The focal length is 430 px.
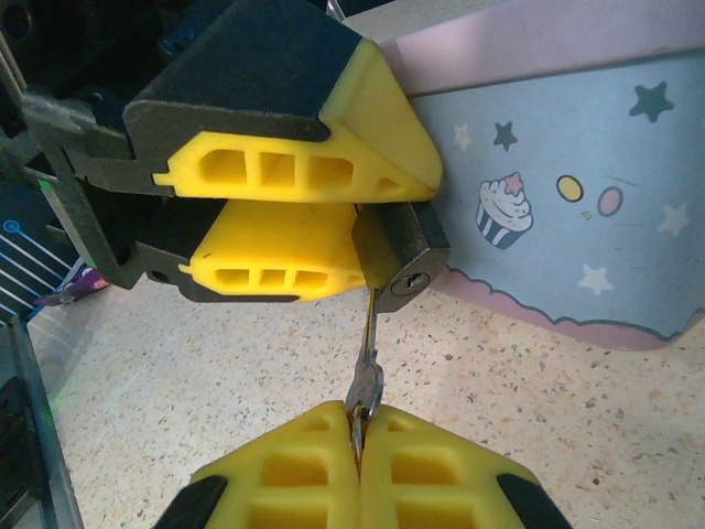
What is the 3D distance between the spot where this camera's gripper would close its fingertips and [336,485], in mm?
32

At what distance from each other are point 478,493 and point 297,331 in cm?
21.9

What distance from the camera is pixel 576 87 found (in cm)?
8.1

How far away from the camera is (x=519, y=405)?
17.2cm

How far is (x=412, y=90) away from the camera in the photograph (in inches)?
4.37

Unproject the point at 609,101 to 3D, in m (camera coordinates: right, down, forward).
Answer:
(0.047, -0.030, 0.078)

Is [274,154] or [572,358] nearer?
[274,154]

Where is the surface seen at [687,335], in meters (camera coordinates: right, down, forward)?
(0.124, 0.025, 0.158)

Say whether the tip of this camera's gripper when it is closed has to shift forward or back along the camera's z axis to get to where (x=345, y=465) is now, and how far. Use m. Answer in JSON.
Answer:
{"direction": "back", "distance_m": 0.026}

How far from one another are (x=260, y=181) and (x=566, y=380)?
0.470 feet

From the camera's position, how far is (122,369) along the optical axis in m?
0.352

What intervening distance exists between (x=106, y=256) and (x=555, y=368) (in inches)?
6.56

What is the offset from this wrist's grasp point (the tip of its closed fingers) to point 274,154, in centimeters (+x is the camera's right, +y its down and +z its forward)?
(-1.9, -6.0, 0.3)

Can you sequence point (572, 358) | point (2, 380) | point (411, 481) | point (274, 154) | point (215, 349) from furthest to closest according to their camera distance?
point (2, 380) > point (215, 349) > point (572, 358) > point (274, 154) > point (411, 481)

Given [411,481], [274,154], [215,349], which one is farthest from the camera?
[215,349]

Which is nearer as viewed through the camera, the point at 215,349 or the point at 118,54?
the point at 118,54

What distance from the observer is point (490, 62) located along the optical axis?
3.62 inches

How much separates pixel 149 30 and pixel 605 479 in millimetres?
186

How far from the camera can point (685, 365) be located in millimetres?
152

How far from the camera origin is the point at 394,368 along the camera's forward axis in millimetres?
216

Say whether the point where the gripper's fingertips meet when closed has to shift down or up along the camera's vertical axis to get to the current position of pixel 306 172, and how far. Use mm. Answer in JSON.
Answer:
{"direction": "up", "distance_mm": 56}

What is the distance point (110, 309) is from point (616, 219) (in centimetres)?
47.7

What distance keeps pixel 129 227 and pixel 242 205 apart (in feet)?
0.109

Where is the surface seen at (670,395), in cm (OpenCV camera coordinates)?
(11.0, 4.4, 14.9)

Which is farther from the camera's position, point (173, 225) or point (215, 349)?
point (215, 349)

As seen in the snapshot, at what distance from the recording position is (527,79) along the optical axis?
0.288ft

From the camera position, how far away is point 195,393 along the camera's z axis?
282 mm
